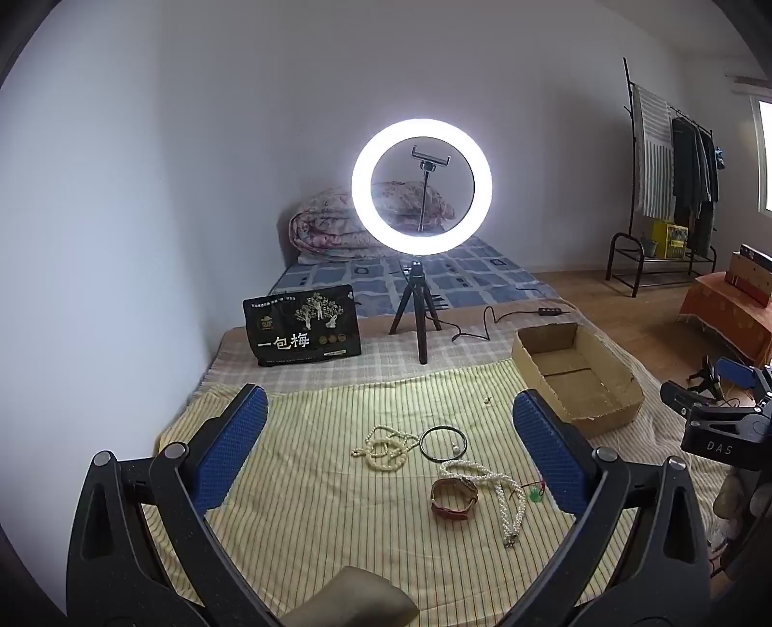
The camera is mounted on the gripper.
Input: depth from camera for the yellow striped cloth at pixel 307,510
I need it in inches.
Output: The depth is 11.9 in.
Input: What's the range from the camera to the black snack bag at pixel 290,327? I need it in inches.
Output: 23.2 in.
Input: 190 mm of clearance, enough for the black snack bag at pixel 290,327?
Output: yes
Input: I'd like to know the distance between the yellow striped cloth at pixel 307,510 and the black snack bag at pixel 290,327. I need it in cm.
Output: 37.1 cm or so.
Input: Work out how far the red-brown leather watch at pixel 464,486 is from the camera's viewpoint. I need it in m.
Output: I'd estimate 0.316 m.
